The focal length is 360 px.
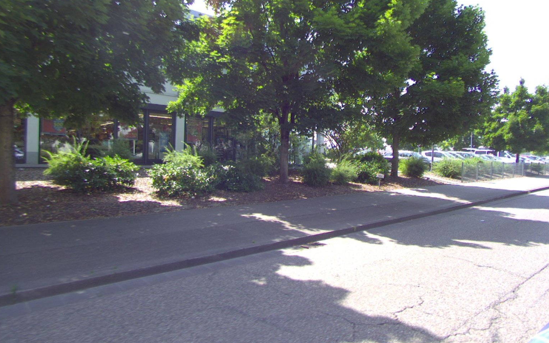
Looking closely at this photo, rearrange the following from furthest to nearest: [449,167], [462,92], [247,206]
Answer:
[449,167]
[462,92]
[247,206]

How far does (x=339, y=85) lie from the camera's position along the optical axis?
12420 millimetres

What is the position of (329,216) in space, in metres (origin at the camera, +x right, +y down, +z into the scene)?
(1.28, 1.01, 8.46)

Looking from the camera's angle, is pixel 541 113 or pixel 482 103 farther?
pixel 541 113

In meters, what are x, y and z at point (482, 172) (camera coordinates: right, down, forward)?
(12.61, 0.04, 22.09)

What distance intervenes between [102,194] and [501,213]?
11052 mm

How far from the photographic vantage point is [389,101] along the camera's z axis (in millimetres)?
17032

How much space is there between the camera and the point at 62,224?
20.5 feet

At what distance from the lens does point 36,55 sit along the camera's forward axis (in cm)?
577

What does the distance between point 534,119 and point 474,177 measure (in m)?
12.4

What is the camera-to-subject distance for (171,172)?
9.75m

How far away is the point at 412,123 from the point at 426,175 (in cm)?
440

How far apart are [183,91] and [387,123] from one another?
35.9 ft

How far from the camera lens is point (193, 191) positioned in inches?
392

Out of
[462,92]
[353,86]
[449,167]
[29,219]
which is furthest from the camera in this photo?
[449,167]

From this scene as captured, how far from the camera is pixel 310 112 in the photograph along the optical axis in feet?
39.7

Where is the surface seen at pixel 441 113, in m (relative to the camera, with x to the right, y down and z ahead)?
(7.13, -2.39, 15.45)

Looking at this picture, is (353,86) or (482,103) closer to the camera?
(353,86)

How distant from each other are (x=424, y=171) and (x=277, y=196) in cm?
1437

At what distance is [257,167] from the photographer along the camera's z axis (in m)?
13.7

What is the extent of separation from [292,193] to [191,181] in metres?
3.40

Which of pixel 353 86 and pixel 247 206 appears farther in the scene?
pixel 353 86

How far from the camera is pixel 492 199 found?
540 inches
